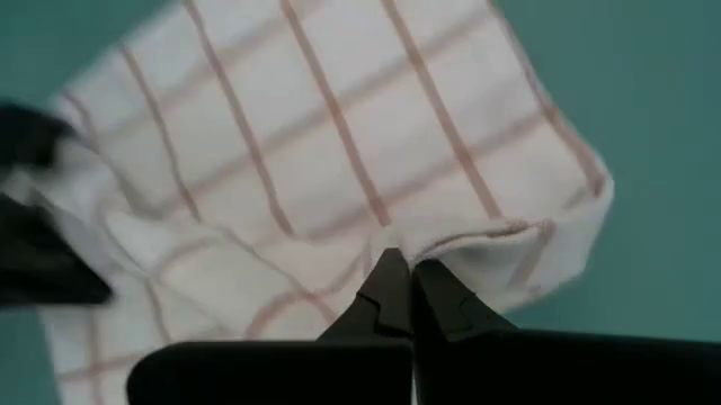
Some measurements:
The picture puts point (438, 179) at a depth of 21 cm.
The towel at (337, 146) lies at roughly 22 cm from the camera.
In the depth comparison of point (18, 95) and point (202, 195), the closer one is point (202, 195).
